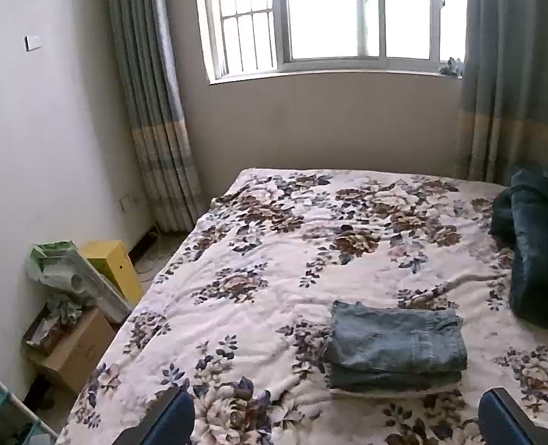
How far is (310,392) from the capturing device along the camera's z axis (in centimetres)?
74.8

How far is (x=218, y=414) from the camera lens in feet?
2.40

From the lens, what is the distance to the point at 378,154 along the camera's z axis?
1.89m

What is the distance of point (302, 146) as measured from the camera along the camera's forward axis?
80.17 inches

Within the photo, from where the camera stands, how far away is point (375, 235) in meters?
1.27

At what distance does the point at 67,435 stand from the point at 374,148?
1.93 m

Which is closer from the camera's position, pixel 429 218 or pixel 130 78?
pixel 429 218

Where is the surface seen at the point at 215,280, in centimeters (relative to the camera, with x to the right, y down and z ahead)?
(-20.7, 19.5, 118.5)

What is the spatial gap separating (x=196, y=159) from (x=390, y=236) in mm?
1551

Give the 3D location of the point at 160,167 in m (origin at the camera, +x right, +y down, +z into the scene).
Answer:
(-0.785, -0.394, 2.276)

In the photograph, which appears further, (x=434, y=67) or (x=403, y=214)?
(x=434, y=67)

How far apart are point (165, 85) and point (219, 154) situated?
0.60 meters

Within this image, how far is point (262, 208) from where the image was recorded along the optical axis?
157.2 cm

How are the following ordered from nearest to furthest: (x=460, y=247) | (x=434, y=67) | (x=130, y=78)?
(x=460, y=247) → (x=434, y=67) → (x=130, y=78)

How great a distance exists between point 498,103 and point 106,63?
2285 mm

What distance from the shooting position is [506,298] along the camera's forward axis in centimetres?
88.9

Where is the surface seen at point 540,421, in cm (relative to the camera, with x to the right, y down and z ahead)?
(62.5, 45.4, 53.3)

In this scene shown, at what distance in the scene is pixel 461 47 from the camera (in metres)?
1.55

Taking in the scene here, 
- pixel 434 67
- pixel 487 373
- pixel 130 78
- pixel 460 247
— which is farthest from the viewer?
pixel 130 78

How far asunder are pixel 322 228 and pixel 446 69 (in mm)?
1133

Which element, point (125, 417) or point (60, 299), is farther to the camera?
point (60, 299)

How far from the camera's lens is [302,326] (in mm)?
940

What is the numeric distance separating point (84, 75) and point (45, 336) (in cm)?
146.4
